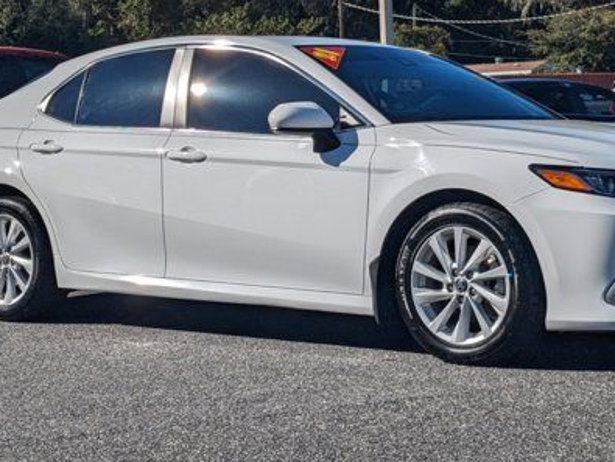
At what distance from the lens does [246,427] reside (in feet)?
15.8

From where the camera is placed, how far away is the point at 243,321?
23.7 ft

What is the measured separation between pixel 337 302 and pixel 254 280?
0.49 m

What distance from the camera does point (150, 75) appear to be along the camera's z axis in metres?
6.95

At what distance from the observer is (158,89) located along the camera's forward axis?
6.86 meters

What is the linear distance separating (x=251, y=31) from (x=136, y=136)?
141 feet

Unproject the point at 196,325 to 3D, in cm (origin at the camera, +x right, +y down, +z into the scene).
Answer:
(-61, 52, 708)

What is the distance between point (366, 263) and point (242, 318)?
1602mm

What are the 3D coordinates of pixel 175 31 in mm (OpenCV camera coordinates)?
(-5524, -8321, 53346)

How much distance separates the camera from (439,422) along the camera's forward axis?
4.75 meters

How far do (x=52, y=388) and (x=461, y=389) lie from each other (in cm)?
177

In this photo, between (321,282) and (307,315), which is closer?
(321,282)

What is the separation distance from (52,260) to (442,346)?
2.52 meters

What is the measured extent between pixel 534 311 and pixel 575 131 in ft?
3.25

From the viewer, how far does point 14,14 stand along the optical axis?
4887 centimetres

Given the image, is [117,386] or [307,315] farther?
[307,315]

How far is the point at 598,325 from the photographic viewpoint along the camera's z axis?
5305 mm

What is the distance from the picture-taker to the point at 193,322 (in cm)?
720

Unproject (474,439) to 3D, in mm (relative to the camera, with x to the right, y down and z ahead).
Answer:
(589, 737, 4519)

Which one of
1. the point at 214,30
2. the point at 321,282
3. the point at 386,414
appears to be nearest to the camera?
the point at 386,414

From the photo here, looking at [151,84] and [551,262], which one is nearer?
[551,262]

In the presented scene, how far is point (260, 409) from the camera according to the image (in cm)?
504

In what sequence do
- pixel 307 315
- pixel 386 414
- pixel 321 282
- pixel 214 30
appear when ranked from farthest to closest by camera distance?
pixel 214 30, pixel 307 315, pixel 321 282, pixel 386 414
